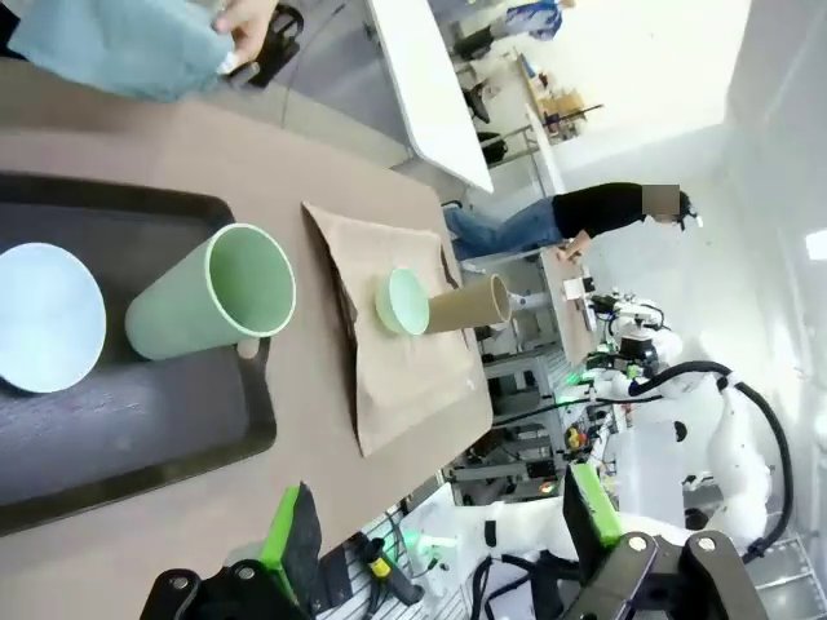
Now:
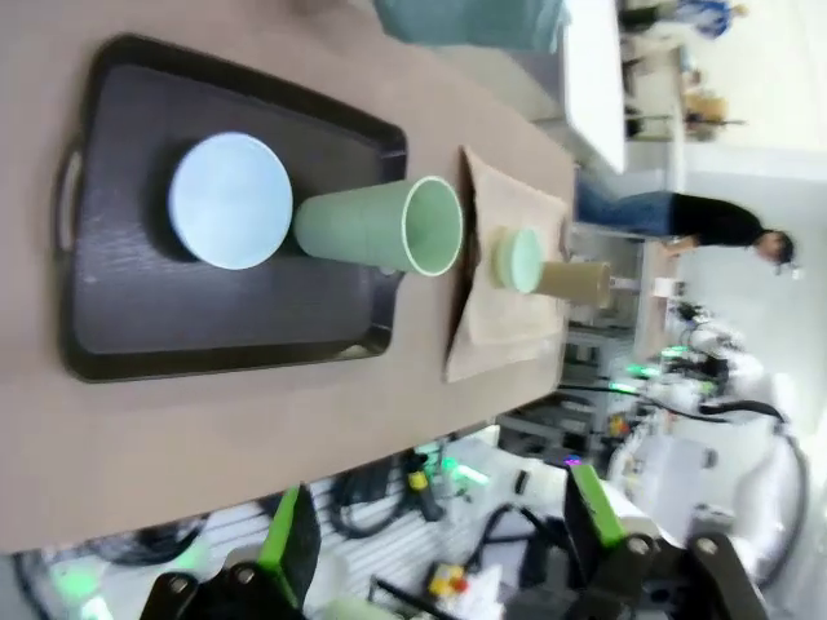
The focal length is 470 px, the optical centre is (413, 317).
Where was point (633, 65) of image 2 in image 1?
[479, 90]
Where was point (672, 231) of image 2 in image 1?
[564, 233]
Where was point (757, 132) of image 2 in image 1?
[616, 111]
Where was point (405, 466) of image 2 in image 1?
[361, 558]
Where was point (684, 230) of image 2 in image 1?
[575, 227]
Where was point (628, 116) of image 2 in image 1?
[487, 142]
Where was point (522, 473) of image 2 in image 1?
[490, 523]
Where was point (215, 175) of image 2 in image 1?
[15, 293]
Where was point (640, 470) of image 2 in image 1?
[614, 471]
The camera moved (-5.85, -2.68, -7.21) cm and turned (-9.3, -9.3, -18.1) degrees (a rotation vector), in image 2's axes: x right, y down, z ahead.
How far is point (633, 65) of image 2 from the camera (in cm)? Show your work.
Same point in image 1: (479, 90)
Lens distortion: too large to triangulate
Depth by eye ≈ 379.3 cm
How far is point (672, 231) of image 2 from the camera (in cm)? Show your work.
Same point in image 1: (564, 233)
Lens distortion: too large to triangulate
Depth by eye ≈ 234.3 cm
